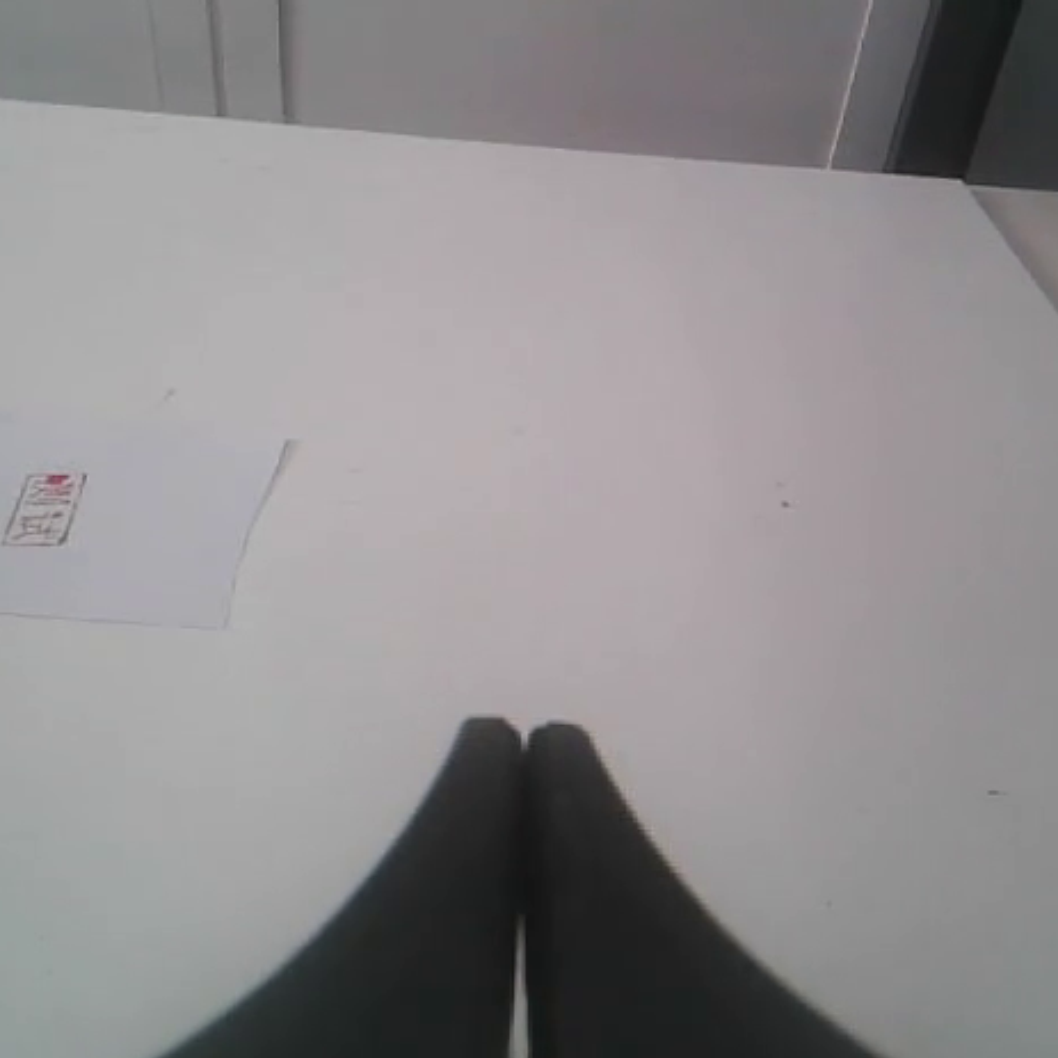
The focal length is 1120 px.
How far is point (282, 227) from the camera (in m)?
0.550
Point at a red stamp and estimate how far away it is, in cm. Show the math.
Position in the image: (49, 501)
Edge pixels: (16, 501), (73, 517)
Size in the image = sqrt((73 - 16)**2 + (517 - 501)**2) = 59 px
True size ~ 2.1 cm
Distance from the camera = focal length * true size / size in the image = 1120 * 2.1 / 59 = 39.9 cm
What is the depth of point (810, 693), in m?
0.336
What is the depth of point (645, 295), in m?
0.522
